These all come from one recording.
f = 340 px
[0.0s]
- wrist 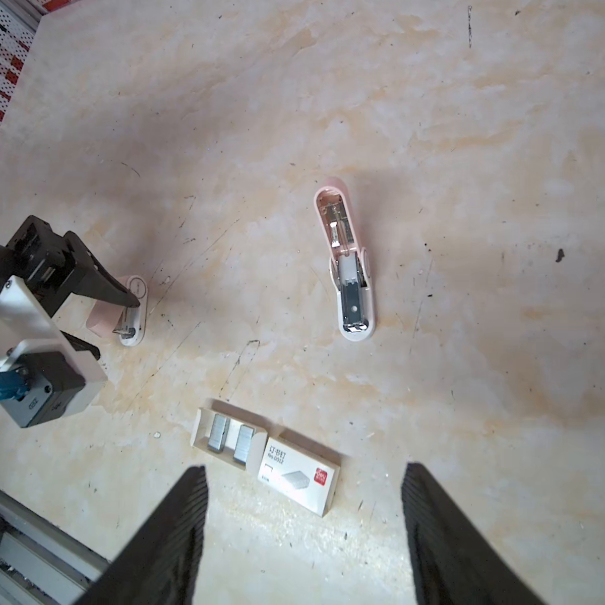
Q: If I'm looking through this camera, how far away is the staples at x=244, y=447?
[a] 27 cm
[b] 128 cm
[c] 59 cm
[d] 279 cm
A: [a]
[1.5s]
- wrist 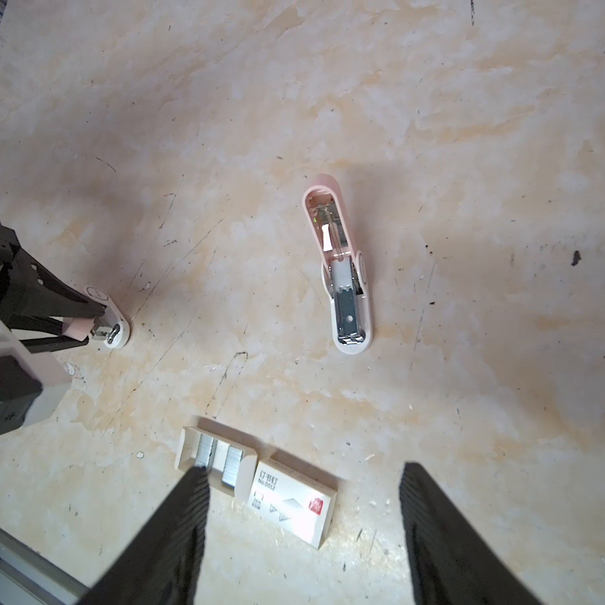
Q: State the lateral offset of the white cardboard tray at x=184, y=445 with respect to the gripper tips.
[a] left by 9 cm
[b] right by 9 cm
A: [a]
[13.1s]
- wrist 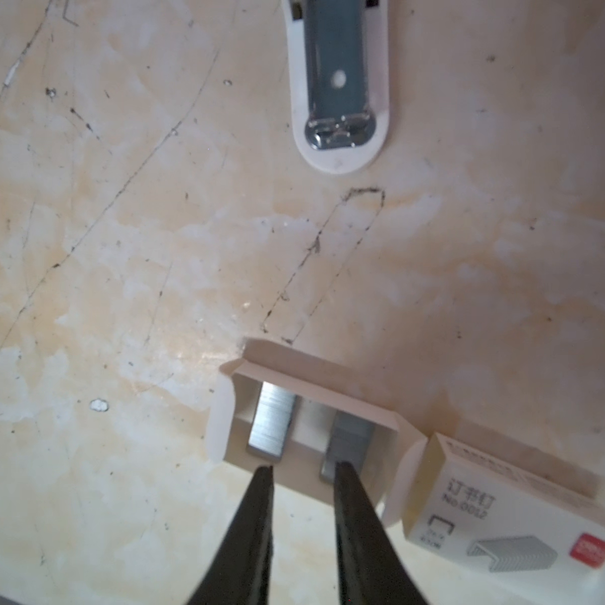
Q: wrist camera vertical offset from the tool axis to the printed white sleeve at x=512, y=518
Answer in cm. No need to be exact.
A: Down by 1 cm
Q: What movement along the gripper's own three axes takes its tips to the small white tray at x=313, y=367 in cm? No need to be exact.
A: Right by 1 cm, up by 1 cm and forward by 3 cm
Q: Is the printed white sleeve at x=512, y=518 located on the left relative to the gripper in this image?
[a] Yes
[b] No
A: [b]
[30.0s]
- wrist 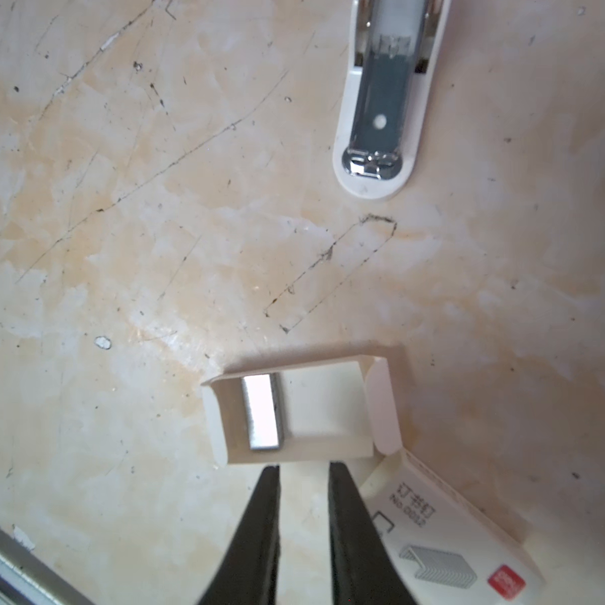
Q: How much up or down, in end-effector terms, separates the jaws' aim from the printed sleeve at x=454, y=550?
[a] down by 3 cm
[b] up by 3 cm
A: [a]
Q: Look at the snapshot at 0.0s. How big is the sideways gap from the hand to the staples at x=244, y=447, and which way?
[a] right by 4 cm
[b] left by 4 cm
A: [b]
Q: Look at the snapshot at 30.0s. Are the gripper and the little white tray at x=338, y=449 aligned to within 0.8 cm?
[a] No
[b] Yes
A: [a]
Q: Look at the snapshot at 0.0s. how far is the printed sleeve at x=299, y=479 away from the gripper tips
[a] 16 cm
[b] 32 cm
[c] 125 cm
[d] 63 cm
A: [a]
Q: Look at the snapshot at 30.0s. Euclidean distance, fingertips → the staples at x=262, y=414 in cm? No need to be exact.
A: 4 cm
